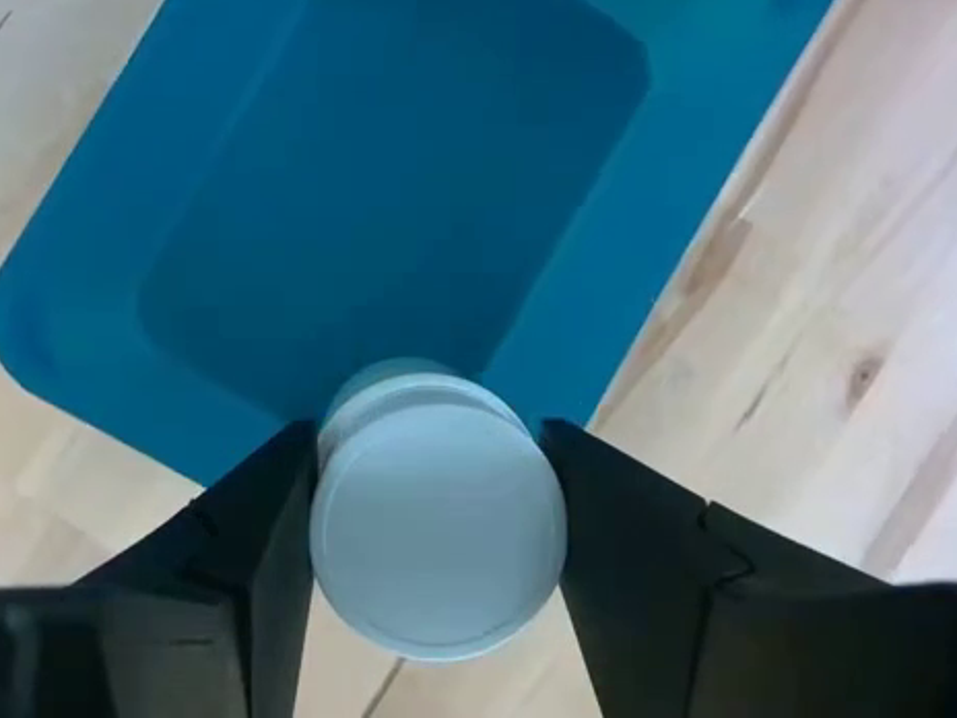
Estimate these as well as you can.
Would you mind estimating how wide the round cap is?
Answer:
roughly 0.034 metres
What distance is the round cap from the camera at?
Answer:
roughly 0.088 metres
